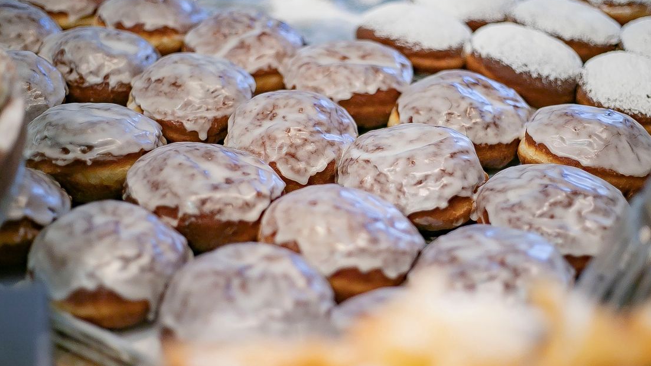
[request] Is it more than 800 mm from the camera to the point at (309,295)?
[reply] No.
[request] Is it more than 810 mm from the camera to the round pastry seen at (245,297)?
[reply] No.
[request] Is it more than 900 mm from the camera to the point at (98,135)?
[reply] No.
[request] Is it more than 300 mm from the camera to the point at (91,229)?
[reply] Yes.
[request] Is it more than 700 mm from the camera to the point at (650,275)?
[reply] No.
[request] I need the actual distance from the point at (309,295) to the round pastry seen at (245,297), not the on-screen one. In mm, please.
[reply] Roughly 35 mm.
